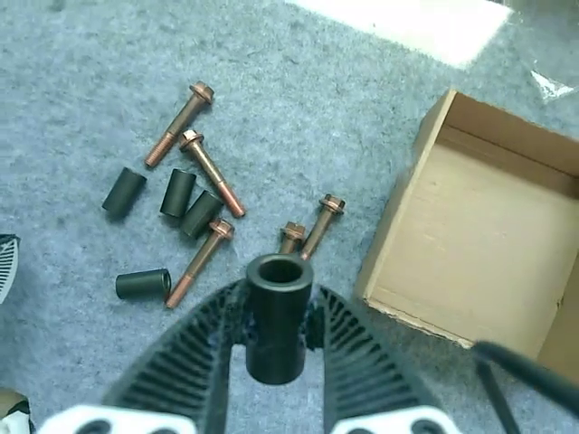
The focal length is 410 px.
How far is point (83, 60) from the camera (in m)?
0.323
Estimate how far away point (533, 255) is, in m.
0.308
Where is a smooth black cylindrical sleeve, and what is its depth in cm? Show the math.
Position in the image: (129, 184)
Opposite edges: (111, 215), (136, 172)
Apparent size = √((136 − 111)² + (215 − 172)²) = 50 px
Physical size ≈ 3.6 cm
Distance = focal length × physical size ÷ apparent size = 410 × 3.6 ÷ 50 = 29.5 cm
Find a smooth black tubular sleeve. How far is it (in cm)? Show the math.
Position in the image: (276, 343)
Opposite edges: (279, 254), (279, 383)
Apparent size = 383 − 254 = 129 px
Physical size ≈ 3.8 cm
Distance = focal length × physical size ÷ apparent size = 410 × 3.8 ÷ 129 = 12.1 cm
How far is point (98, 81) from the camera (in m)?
0.322
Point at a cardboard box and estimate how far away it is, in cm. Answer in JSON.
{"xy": [471, 261], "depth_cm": 30.8}
